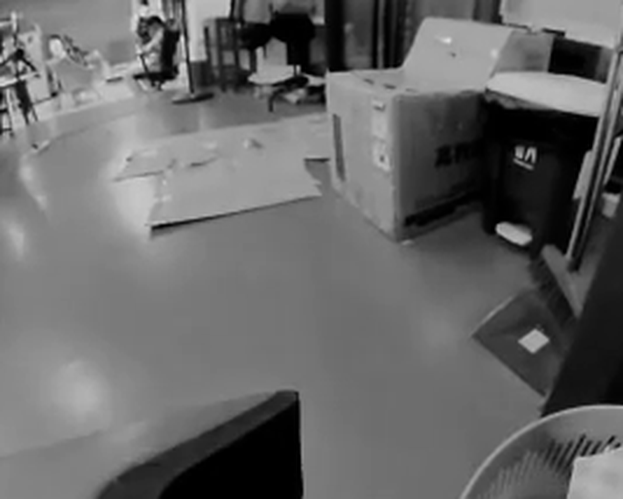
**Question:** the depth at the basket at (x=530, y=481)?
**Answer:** 38.8 cm

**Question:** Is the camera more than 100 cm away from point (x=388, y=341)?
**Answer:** No

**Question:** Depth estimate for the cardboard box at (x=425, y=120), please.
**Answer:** 93.8 cm

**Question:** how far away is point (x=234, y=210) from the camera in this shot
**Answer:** 142.0 cm

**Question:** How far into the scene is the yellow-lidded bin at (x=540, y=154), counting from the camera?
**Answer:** 78.0 cm

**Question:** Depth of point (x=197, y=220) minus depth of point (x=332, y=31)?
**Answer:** -117.3 cm

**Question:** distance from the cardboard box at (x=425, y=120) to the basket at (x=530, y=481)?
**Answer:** 90.4 cm

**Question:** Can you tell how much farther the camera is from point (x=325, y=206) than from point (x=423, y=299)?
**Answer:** 48.2 cm

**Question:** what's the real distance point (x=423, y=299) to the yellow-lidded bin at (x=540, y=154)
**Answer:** 51.1 cm

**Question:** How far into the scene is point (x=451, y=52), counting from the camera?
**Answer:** 109.1 cm

